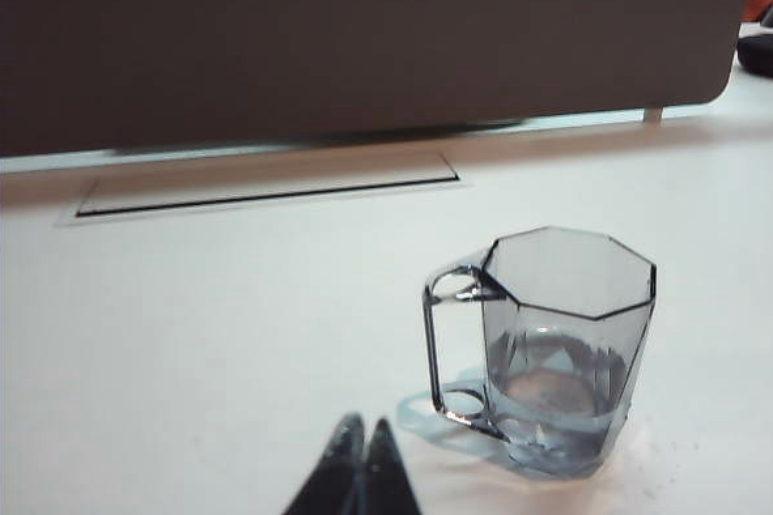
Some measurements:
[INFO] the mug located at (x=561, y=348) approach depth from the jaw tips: 0.13 m
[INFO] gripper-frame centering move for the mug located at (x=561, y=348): 0.07 m to the right / 0.10 m down
